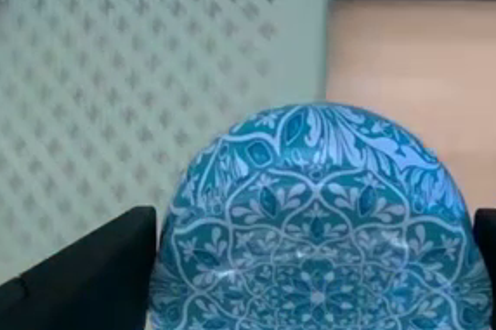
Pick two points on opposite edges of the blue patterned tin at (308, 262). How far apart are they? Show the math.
Real span ≈ 5.5 cm
Edges: (156, 262), (484, 262)
Span in the image = 484 - 156 = 328 px
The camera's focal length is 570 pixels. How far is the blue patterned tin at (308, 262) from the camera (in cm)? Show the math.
Distance from the camera = focal length · real span / span in the image = 570 · 5.5 / 328 = 9.6 cm
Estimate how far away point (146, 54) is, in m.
0.239
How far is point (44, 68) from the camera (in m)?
0.245
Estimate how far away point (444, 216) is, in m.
0.092
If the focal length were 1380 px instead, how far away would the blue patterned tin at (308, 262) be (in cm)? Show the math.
Distance from the camera = focal length · real span / span in the image = 1380 · 5.5 / 328 = 23.1 cm
